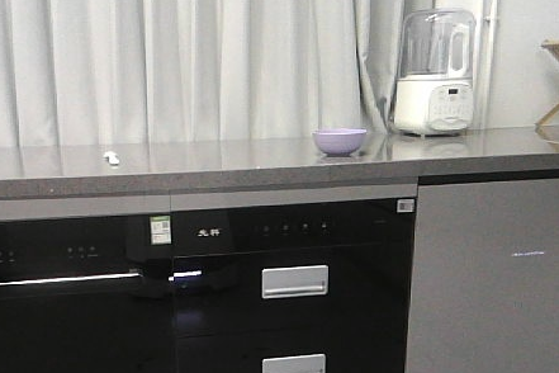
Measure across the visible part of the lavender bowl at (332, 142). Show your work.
Physical size ≈ 11.0 cm
Edge pixels: (316, 142), (363, 142)
Size in the image = 363 - 316 = 47 px
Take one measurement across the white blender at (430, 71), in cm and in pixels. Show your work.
Physical size ≈ 22.7 cm
Edge pixels: (398, 70), (473, 73)
Size in the image = sqrt((473 - 398)^2 + (73 - 70)^2) = 75 px
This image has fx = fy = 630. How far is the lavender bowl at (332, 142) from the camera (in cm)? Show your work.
Depth = focal length * physical size / size in the image = 630 * 11.0 / 47 = 147.4 cm
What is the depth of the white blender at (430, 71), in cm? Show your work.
Depth = focal length * physical size / size in the image = 630 * 22.7 / 75 = 190.7 cm
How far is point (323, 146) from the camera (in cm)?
152.4
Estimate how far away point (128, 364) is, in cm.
149.3
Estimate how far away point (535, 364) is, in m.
1.68
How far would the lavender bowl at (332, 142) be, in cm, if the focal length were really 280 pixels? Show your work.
Depth = focal length * physical size / size in the image = 280 * 11.0 / 47 = 65.5 cm
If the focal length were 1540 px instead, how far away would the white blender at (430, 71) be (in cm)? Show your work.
Depth = focal length * physical size / size in the image = 1540 * 22.7 / 75 = 466.1 cm
